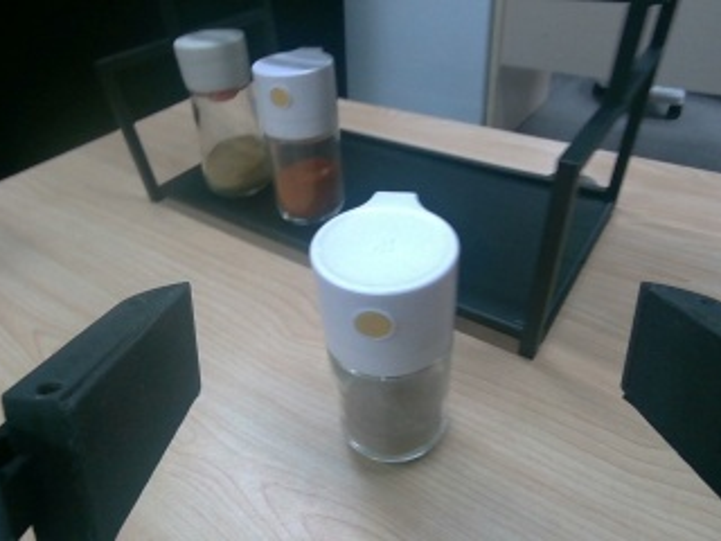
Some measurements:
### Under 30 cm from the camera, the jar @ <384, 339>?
Yes

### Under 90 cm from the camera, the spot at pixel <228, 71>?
Yes

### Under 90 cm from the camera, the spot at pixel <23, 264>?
Yes

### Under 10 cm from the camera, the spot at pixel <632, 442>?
No

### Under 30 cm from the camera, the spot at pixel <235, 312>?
No

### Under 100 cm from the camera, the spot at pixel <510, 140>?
Yes

